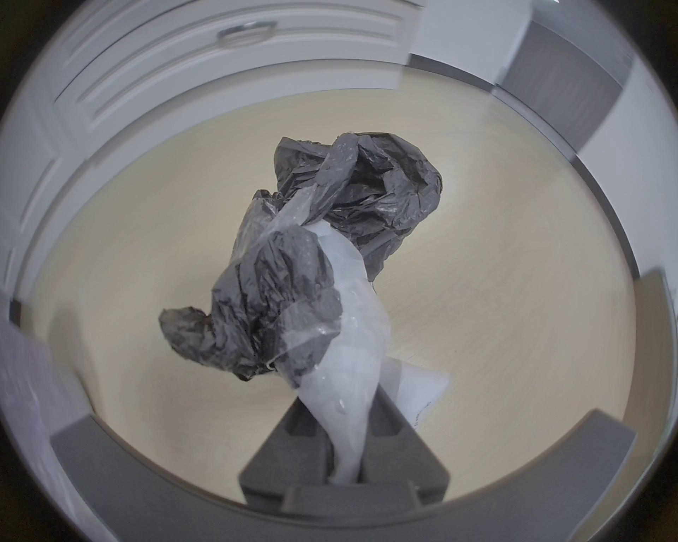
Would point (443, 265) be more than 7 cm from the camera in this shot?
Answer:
yes
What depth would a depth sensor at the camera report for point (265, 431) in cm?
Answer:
10.3 cm
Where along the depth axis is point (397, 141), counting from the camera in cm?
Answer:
7.5 cm
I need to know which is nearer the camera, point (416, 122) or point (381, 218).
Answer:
point (381, 218)
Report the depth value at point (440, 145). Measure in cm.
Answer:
26.8 cm
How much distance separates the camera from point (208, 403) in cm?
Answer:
10.5 cm
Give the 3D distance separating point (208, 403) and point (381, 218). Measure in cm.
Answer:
17.9 cm
